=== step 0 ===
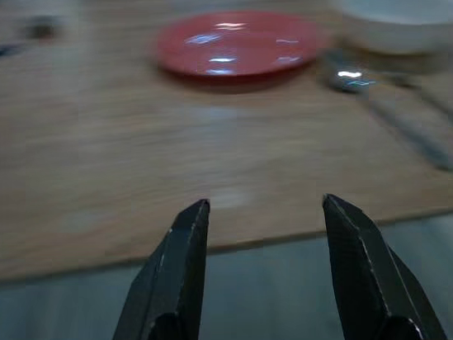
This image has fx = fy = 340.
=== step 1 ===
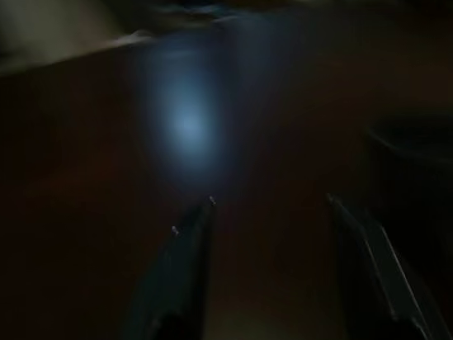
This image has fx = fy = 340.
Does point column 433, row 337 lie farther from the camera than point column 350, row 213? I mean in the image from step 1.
no
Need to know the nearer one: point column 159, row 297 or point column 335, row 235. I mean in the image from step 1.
point column 159, row 297
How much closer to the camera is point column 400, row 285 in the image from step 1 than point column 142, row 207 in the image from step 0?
164 mm
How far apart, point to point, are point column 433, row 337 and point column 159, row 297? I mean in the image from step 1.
53 mm
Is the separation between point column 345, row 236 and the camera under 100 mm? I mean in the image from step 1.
yes
